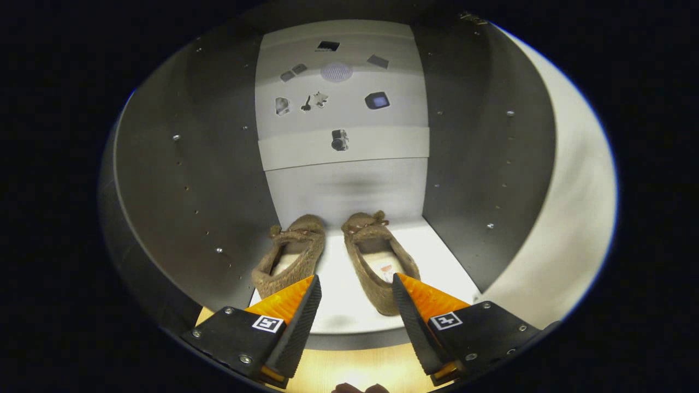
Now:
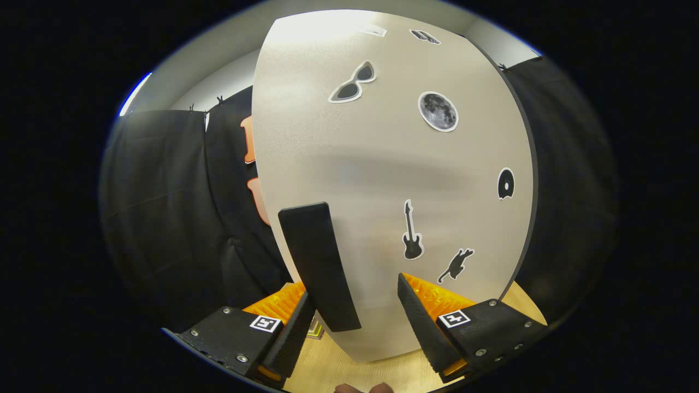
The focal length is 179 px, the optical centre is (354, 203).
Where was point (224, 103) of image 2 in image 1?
out of view
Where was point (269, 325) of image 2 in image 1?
on the gripper
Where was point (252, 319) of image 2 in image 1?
on the gripper
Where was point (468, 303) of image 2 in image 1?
on the gripper
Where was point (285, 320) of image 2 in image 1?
on the gripper
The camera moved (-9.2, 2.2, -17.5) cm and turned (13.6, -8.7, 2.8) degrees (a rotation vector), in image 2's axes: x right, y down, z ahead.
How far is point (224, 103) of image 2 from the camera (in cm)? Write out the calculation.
Match in image 1: out of view, so can't triangulate
Depth ≈ 70.5 cm
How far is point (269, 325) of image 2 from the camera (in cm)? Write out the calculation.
Match in image 1: it moves with the camera, so can't triangulate
Depth ≈ 6.1 cm
